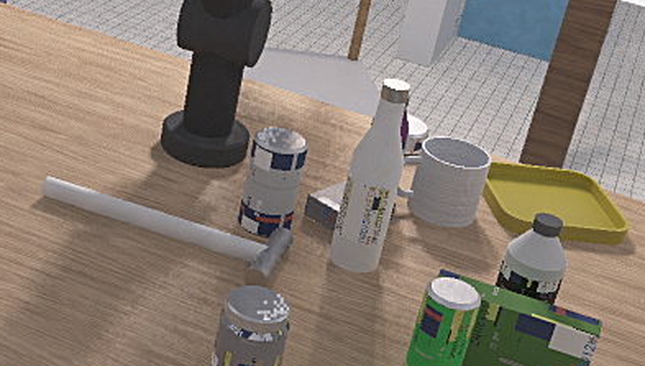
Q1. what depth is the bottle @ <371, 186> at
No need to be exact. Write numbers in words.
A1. one hundred thirty-four centimetres

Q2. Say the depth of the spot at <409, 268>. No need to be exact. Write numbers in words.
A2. one hundred forty-two centimetres

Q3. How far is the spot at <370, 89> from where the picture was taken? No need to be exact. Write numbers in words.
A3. two hundred eighty-seven centimetres

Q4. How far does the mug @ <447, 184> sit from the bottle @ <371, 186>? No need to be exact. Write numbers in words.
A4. twenty centimetres

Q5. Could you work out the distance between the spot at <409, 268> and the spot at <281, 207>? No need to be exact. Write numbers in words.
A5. seventeen centimetres

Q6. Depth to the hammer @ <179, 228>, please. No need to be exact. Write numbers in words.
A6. one hundred thirty-five centimetres

